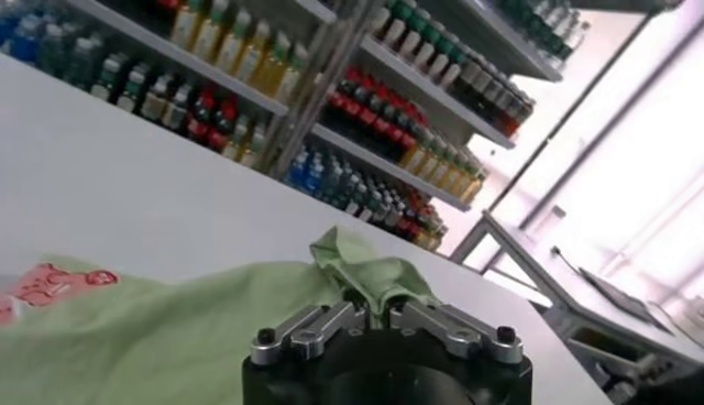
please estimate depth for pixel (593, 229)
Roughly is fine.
296 cm
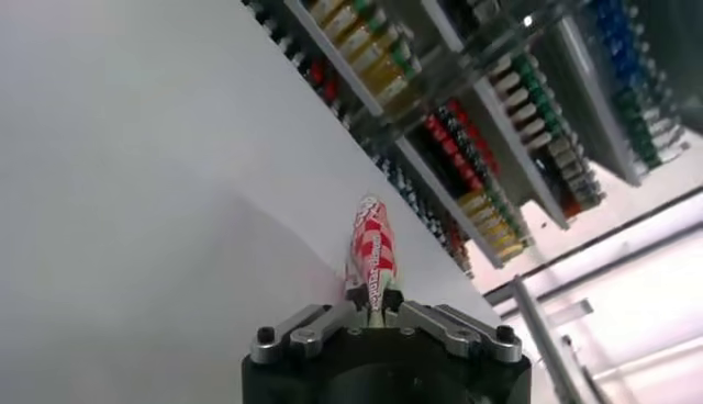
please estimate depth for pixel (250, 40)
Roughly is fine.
42 cm
